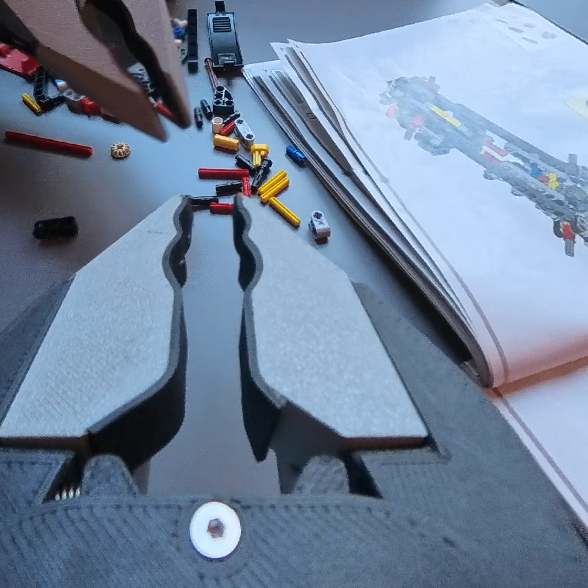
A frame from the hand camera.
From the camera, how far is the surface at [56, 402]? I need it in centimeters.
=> 7cm
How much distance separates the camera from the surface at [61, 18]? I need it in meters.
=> 0.14m
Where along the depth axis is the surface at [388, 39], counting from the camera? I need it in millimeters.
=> 312mm
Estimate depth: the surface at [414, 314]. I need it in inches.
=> 9in
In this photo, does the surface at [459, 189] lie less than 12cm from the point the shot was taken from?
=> no
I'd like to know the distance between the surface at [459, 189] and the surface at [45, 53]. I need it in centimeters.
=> 22cm
